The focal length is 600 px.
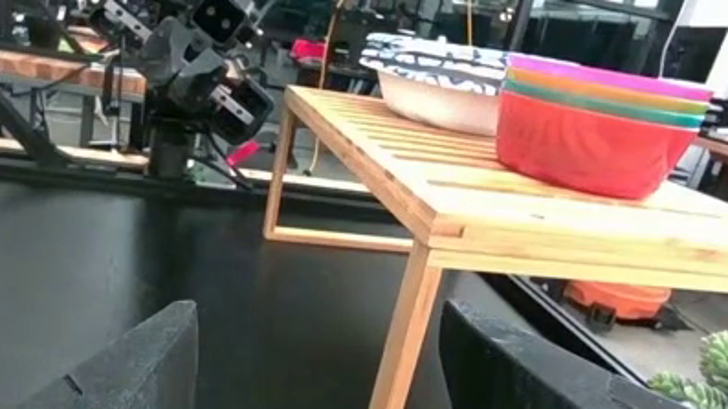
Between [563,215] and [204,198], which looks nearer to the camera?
[563,215]

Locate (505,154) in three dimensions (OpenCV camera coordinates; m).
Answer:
(0.085, -0.030, 0.387)

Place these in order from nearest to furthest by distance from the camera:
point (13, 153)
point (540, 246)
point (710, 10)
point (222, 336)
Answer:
point (540, 246) → point (222, 336) → point (13, 153) → point (710, 10)

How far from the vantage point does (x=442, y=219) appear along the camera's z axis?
26.1 cm

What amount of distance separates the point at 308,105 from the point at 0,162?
399 mm

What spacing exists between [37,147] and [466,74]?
50.1 centimetres

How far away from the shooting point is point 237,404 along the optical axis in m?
0.351

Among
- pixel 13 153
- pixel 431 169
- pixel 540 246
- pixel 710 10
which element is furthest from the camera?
pixel 710 10

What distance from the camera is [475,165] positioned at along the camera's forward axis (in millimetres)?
371

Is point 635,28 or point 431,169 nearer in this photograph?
point 431,169

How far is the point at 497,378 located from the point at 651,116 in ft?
1.014

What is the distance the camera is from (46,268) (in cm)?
44.9

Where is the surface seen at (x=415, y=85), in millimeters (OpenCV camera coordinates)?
(36, -87, 456)

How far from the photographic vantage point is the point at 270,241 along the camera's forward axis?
0.632 m

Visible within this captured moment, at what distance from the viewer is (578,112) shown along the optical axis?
35.5 cm

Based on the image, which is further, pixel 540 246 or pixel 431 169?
pixel 431 169

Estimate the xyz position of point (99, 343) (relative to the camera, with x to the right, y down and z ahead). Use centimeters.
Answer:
(-17.4, 9.2, 37.2)

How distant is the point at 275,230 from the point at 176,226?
0.106m

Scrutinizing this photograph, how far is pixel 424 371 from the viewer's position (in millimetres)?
448

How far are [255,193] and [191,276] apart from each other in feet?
0.831

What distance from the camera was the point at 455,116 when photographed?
0.469m

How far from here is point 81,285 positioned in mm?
437

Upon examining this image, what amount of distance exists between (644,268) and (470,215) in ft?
0.318
